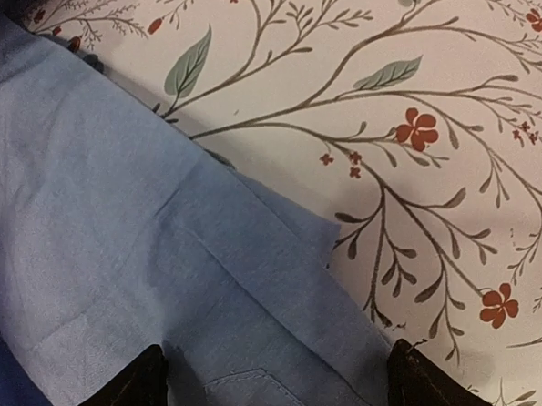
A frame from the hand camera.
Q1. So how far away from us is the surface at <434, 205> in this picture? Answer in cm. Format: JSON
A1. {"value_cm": 9.8}

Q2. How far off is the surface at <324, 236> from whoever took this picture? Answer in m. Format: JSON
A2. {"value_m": 0.103}

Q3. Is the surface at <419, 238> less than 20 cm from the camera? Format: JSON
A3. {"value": true}

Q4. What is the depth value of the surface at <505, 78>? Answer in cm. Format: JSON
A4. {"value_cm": 9.2}

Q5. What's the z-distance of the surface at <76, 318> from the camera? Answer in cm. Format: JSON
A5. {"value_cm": 10.9}

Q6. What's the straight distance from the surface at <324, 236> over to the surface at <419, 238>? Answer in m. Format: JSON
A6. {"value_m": 0.034}

